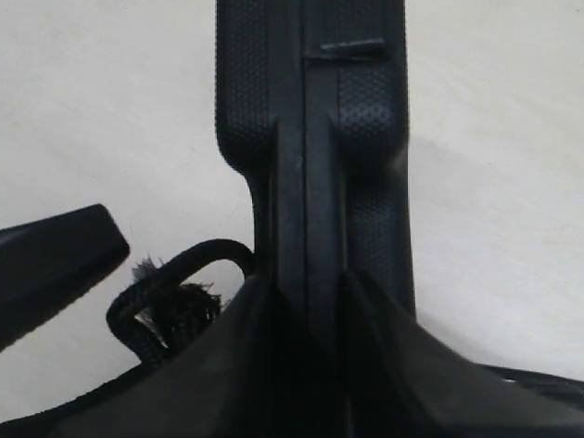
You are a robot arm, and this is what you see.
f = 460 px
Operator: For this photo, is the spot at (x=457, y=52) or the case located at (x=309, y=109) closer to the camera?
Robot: the case located at (x=309, y=109)
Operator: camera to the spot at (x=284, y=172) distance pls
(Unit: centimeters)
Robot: roughly 11.8 cm
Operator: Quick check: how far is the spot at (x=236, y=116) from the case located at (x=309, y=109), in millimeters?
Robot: roughly 20 mm
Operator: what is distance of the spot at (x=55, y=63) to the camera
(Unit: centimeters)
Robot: roughly 38.1 cm
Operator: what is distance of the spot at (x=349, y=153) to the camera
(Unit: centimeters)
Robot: roughly 12.4 cm
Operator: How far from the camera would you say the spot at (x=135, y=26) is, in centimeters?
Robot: roughly 37.6 cm
